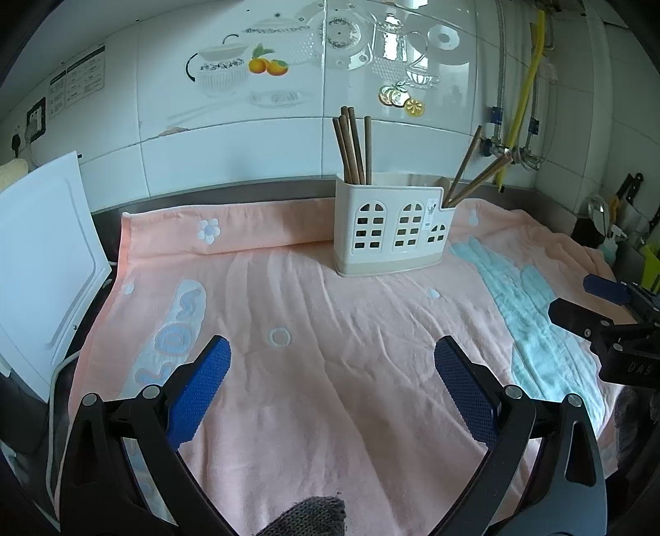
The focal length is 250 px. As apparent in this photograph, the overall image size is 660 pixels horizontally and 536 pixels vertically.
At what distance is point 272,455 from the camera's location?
6.63 inches

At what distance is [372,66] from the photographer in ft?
1.113

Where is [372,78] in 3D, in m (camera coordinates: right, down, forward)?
(0.070, -0.331, 0.353)

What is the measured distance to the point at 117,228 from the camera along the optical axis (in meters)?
0.358

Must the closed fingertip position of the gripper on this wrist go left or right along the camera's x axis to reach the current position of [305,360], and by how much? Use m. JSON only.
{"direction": "left", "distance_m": 0.029}

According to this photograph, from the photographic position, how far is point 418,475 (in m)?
0.153

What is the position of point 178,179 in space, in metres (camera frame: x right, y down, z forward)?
(-0.275, -0.155, 0.376)

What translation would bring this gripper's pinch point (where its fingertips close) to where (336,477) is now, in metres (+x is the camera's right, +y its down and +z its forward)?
(0.003, 0.138, 0.025)

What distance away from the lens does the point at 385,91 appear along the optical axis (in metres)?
0.371

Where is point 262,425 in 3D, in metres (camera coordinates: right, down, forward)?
(-0.064, 0.144, 0.192)

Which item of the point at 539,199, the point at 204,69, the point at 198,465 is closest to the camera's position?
the point at 198,465

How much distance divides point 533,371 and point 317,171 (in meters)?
0.466

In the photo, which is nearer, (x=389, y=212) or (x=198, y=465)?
(x=198, y=465)

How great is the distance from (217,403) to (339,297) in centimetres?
20.6

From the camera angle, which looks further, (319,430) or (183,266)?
(183,266)

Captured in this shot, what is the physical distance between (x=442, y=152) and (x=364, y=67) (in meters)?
0.242

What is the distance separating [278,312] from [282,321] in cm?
1.7

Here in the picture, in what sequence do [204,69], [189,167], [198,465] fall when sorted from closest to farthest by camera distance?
[198,465] < [204,69] < [189,167]

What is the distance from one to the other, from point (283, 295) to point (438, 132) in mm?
434

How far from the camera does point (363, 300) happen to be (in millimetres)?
340

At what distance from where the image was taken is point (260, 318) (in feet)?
0.995

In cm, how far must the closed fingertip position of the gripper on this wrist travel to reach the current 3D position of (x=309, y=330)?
17.0

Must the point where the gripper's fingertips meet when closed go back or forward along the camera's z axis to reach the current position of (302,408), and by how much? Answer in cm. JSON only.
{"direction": "forward", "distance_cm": 8.0}

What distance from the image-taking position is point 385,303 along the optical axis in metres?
0.337

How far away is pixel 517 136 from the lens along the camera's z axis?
0.438 metres

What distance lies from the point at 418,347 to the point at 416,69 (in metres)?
0.475

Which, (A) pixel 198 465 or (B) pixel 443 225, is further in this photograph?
(B) pixel 443 225
